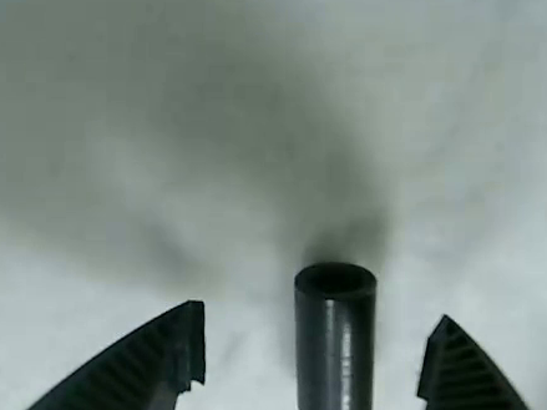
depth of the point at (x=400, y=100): 13.7 cm.
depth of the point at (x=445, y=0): 13.1 cm.
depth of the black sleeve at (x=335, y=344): 13.0 cm.
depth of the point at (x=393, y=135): 13.9 cm.
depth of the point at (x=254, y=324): 14.7 cm.
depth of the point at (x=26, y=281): 13.1 cm.
